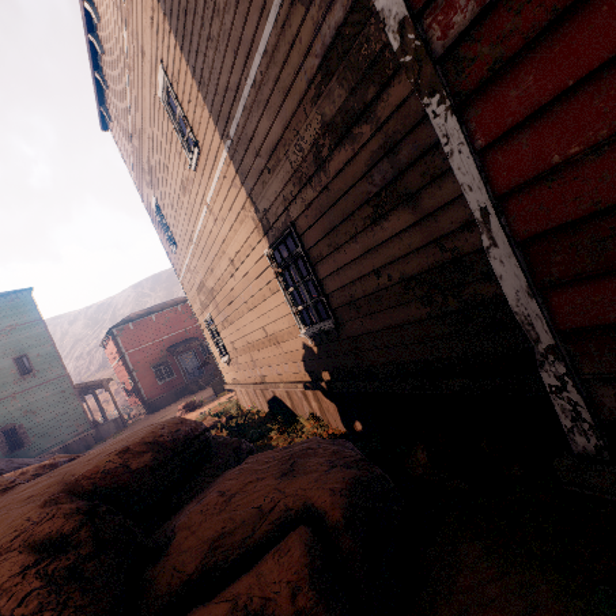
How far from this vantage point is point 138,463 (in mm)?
4319

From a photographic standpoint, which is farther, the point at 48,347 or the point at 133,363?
the point at 133,363

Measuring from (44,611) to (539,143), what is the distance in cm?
319

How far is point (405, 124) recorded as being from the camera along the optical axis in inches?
133

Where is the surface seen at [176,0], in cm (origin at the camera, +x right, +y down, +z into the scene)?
(-188, -442, 634)

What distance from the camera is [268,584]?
262 centimetres

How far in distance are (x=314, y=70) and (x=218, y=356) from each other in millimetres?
12099

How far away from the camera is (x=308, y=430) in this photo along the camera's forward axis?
27.9ft

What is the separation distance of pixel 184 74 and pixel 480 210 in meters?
6.87

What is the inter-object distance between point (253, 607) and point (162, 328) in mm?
34738

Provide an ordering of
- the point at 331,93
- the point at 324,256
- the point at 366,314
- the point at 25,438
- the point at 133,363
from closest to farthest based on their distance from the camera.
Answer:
the point at 331,93
the point at 366,314
the point at 324,256
the point at 25,438
the point at 133,363

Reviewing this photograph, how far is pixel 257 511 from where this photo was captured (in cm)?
342

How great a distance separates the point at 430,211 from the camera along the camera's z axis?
11.5 ft

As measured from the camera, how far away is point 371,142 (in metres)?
3.83

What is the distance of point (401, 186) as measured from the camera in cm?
371

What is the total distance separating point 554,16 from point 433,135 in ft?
6.06

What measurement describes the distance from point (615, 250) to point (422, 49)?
3.78ft

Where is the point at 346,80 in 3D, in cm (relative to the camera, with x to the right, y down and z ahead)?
(34, -199, 379)

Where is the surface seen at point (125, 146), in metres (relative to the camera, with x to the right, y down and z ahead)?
(-5.85, -5.23, 14.39)

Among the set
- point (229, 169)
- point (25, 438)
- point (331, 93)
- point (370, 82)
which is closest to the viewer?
point (370, 82)

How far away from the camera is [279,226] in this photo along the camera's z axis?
20.7 ft

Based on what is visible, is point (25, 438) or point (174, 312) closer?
point (25, 438)

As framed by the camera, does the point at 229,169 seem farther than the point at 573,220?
Yes
